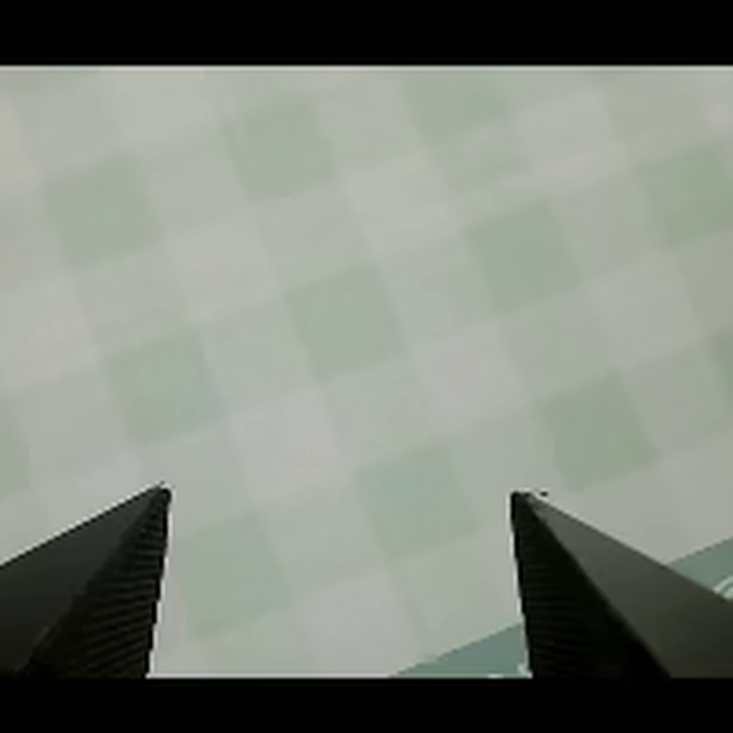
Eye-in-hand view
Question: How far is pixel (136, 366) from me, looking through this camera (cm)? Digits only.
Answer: 34.6

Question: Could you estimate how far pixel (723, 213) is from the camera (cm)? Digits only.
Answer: 37.2

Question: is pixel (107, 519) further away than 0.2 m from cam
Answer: No

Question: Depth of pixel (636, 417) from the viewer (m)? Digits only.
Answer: 0.356

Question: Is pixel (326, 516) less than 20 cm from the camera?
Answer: No

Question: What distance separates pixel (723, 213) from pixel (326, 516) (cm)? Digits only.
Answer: 20.9

